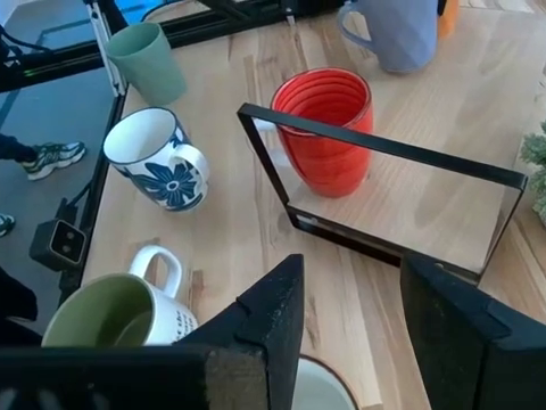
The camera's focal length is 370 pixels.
How much further along its pointing direction must the tool tip go to reach the level of the orange mug at (324, 96)?
~26cm
How far ahead of the fingertips is the blue-grey mug at (149, 149), measured along the gripper's pointing direction?
~31cm
Along the approach direction, how far must the gripper still advance to reach the cream mug at (120, 312)?
~20cm
How far to the left or right of where the gripper is pointing is the cream mug at (120, 312)?
left: 21cm
From the wrist cam's point of view, where is the orange mug at (324, 96) relative to the gripper's aim, horizontally and vertically?
left: 1cm; up: 3cm
How far to the side of the end effector does the blue-grey mug at (149, 149) lie?
left: 20cm
Operator here: in the gripper camera, should I jog up or down to aim at the cream mug at (120, 312)?
down
